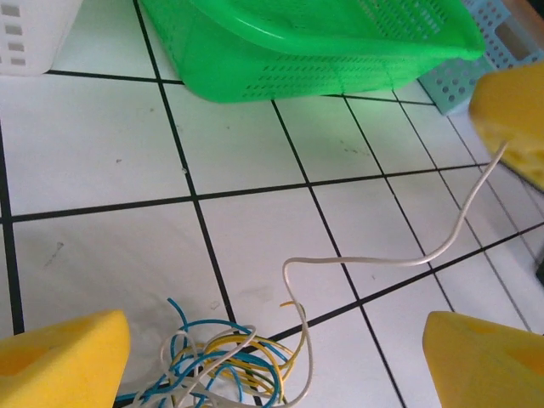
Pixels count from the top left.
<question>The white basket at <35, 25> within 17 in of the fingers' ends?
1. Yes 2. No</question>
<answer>1</answer>
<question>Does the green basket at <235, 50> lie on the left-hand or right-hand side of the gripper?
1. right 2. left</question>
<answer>2</answer>
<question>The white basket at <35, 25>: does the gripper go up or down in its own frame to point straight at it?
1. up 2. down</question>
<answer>1</answer>
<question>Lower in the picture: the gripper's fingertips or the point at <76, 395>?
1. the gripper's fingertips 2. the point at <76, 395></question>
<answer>2</answer>
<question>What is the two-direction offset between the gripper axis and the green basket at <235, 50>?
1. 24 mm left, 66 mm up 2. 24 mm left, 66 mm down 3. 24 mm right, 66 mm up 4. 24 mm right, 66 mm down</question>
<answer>1</answer>
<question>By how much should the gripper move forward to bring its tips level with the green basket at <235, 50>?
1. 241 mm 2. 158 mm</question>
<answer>2</answer>
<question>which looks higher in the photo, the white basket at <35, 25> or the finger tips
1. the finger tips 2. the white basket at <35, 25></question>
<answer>2</answer>
